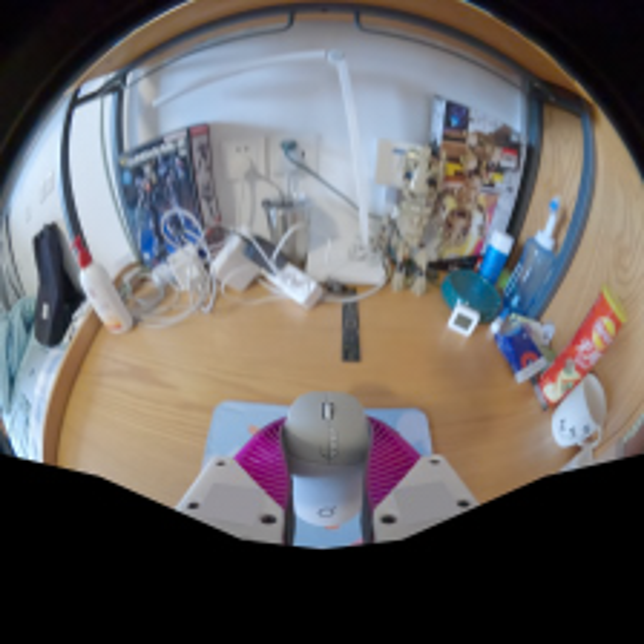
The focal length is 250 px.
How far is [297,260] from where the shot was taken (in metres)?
0.46

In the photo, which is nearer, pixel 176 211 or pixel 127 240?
pixel 176 211

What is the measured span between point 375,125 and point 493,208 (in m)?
0.27

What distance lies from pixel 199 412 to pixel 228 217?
0.39 m

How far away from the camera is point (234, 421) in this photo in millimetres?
268

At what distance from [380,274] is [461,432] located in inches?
11.50

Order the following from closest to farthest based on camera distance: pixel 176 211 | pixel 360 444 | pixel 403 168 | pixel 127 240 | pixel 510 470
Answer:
pixel 360 444, pixel 510 470, pixel 403 168, pixel 176 211, pixel 127 240

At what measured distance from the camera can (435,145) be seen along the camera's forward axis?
1.010 ft

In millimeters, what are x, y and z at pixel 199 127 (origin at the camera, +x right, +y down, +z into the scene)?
(-219, -344, 300)

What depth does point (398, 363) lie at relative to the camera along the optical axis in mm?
330

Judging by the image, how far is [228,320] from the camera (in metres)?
0.38

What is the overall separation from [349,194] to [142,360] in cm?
46.9

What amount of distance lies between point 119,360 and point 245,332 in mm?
239

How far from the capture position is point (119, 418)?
0.25 metres

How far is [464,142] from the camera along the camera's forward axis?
280mm

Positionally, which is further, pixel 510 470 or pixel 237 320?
pixel 237 320

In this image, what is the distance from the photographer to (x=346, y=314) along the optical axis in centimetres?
39.2

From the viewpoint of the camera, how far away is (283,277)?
1.280 feet

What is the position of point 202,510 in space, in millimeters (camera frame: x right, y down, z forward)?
(-41, 64, 59)

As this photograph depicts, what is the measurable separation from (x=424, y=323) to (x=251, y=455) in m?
0.35

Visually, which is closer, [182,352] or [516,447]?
[516,447]

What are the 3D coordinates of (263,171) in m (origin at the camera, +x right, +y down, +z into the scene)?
(-0.112, -0.281, 0.402)

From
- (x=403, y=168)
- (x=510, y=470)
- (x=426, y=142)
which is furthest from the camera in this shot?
(x=426, y=142)
